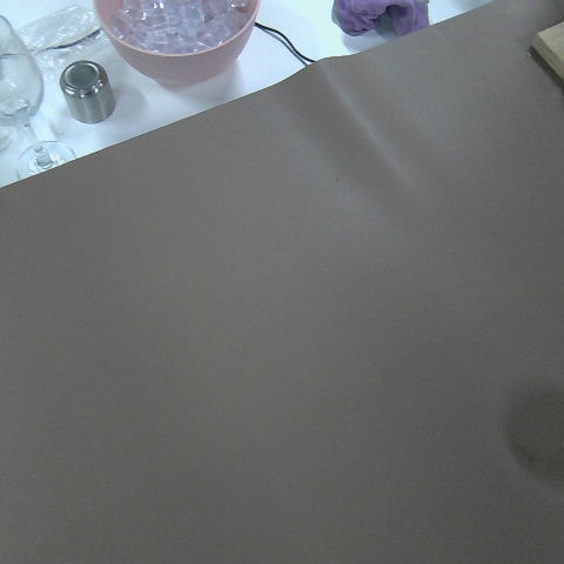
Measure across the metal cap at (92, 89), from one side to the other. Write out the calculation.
True span ≈ 5.2 cm
Edges: (65, 100), (108, 83)
Span in the image = √((108 − 65)² + (100 − 83)²) = 46 px
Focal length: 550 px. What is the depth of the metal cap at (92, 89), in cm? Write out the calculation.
Depth = focal length × true span / span in the image = 550 × 5.2 / 46 = 62.2 cm
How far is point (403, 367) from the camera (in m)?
0.48
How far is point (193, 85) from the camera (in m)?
0.69
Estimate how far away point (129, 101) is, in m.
0.66
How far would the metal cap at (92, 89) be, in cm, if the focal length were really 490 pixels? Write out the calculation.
Depth = focal length × true span / span in the image = 490 × 5.2 / 46 = 55.4 cm
